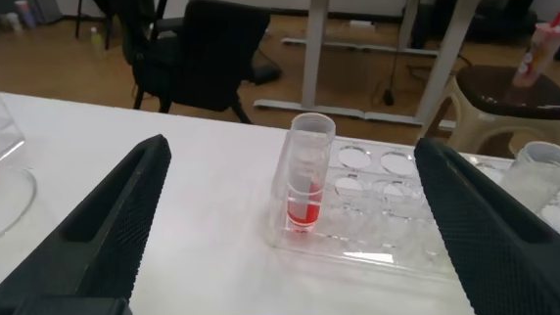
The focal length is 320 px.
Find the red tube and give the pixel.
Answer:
(306, 173)

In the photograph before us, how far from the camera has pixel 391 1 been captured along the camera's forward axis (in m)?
2.829

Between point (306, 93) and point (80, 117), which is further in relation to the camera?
point (306, 93)

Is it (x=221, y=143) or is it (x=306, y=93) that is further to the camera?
(x=306, y=93)

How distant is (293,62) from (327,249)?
82.08 inches

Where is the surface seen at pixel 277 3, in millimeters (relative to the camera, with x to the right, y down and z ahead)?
(-24, -1439, 2971)

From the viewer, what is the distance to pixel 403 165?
285 millimetres

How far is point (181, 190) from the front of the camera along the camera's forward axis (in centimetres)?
33.6

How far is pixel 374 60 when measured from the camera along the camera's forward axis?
2.279 m

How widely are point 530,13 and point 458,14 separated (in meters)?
1.847

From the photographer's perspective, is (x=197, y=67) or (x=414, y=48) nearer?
(x=197, y=67)

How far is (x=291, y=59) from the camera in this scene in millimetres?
2258

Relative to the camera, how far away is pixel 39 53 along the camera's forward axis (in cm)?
226.7

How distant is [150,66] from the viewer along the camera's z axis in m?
0.971

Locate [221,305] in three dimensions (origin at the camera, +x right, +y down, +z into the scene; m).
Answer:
(-0.046, 0.117, 0.247)

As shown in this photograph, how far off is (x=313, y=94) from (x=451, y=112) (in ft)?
2.576

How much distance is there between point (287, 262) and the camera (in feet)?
0.907

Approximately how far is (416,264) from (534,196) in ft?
0.345
